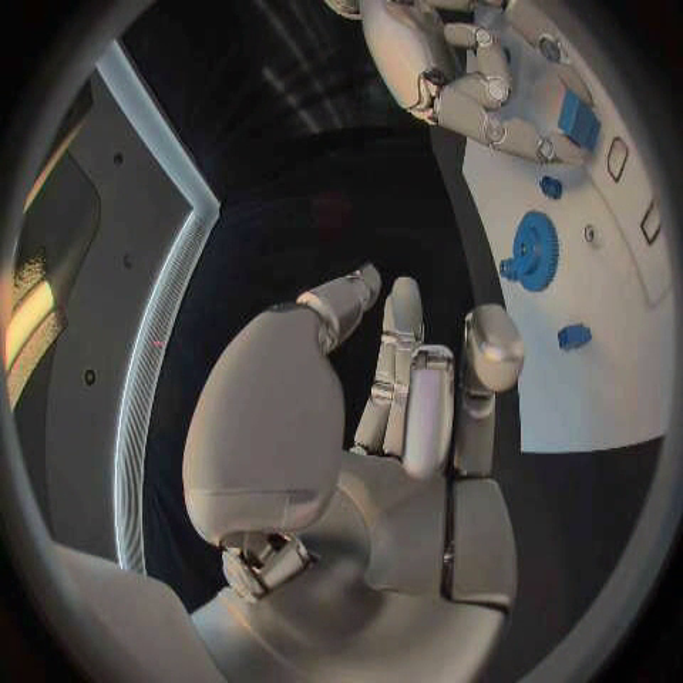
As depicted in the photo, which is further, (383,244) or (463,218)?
(383,244)

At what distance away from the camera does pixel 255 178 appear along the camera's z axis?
113.6 centimetres

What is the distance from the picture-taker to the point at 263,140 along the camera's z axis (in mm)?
899

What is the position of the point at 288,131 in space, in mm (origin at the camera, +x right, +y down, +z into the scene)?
(-341, -1024, 879)

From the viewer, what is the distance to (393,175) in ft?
2.469

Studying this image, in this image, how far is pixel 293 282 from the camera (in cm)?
75.8

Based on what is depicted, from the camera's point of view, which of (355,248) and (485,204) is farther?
(355,248)

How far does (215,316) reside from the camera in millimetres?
840

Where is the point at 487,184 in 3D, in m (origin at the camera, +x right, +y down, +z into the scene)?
(0.207, -0.182, 0.197)

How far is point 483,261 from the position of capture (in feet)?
0.878

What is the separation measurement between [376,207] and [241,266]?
706 millimetres

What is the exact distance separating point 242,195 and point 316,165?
631 millimetres

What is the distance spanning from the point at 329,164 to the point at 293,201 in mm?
290

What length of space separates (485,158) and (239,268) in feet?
3.408

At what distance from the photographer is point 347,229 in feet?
2.459

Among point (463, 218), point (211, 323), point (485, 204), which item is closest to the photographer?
point (485, 204)

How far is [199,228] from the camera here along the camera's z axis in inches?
42.64

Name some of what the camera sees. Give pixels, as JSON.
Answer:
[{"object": "blue block", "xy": [576, 117]}]
